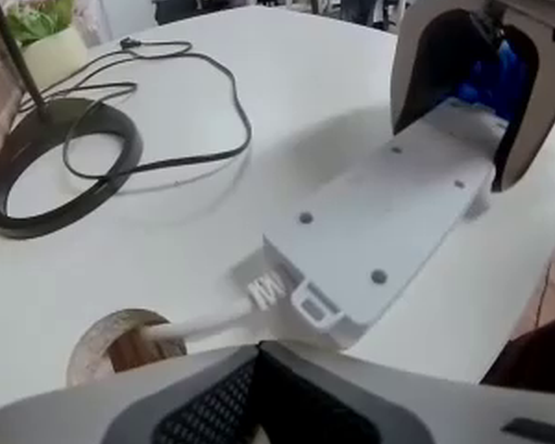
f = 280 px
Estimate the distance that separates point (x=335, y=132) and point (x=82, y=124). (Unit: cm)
About 23.5 cm
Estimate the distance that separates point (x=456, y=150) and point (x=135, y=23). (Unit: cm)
About 379.4 cm
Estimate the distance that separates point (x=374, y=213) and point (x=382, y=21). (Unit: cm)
About 213.6 cm
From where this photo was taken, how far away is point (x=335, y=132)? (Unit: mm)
About 213 mm
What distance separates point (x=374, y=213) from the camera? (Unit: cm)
About 11.7 cm
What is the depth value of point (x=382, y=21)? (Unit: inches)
About 63.2 in
